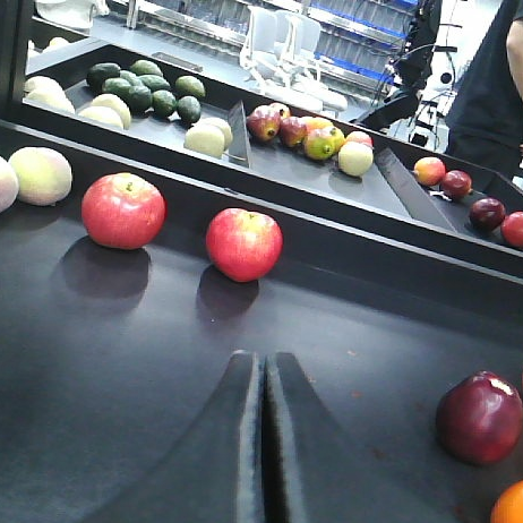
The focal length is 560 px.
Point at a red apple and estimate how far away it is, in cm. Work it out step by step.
Location: (122, 206)
Opposite edges: (82, 210), (165, 210)
Span in pixels = 165 - 82 = 83 px
Real span ~ 9.9 cm
Distance = focal length * real span / span in pixels = 560 * 9.9 / 83 = 66.8 cm
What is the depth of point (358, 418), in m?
0.562
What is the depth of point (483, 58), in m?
1.778
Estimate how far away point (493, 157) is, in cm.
182.7
